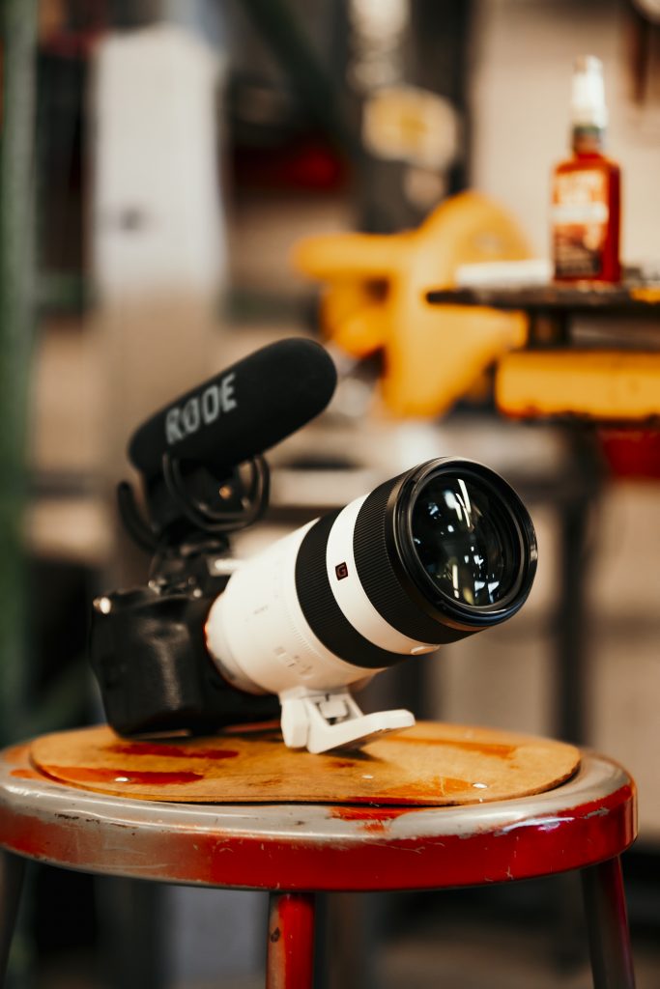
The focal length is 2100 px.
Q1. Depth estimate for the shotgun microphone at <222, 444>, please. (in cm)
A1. 115.9 centimeters

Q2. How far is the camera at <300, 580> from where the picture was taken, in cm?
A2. 108.7 centimeters

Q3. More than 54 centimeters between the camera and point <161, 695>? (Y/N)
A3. Y

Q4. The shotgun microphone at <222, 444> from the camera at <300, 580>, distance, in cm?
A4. 11.1 centimeters

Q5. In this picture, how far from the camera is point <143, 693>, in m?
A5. 1.145 meters

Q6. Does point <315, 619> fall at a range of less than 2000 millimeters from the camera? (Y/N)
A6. Y

